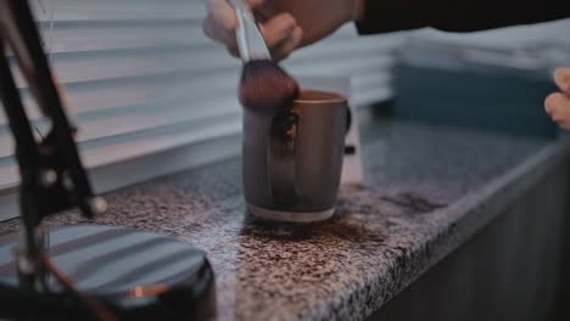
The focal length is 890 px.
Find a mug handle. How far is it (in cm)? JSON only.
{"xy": [283, 157], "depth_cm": 68.1}
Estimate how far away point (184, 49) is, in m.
0.88
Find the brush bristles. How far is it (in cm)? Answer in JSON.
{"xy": [266, 86], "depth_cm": 66.4}
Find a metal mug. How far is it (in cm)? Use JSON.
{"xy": [295, 158], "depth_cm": 69.7}
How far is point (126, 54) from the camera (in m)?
0.80
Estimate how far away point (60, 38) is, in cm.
72.6
